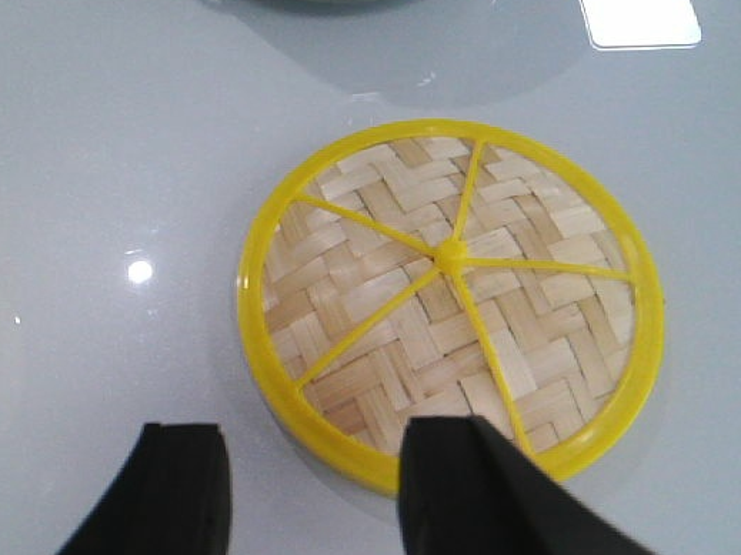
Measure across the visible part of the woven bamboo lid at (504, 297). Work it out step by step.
True span ≈ 21.9 cm
Edges: (239, 320), (658, 285)
Span in pixels = √((658 − 239)² + (320 − 285)²) = 420 px
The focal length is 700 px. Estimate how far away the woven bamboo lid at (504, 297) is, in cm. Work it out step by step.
Depth = focal length × true span ÷ span in pixels = 700 × 21.9 ÷ 420 = 36.5 cm
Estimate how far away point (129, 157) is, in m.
0.444
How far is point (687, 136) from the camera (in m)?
0.439
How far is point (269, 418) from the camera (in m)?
0.362
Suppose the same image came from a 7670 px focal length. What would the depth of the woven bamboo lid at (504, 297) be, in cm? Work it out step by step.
Depth = focal length × true span ÷ span in pixels = 7670 × 21.9 ÷ 420 = 399.9 cm
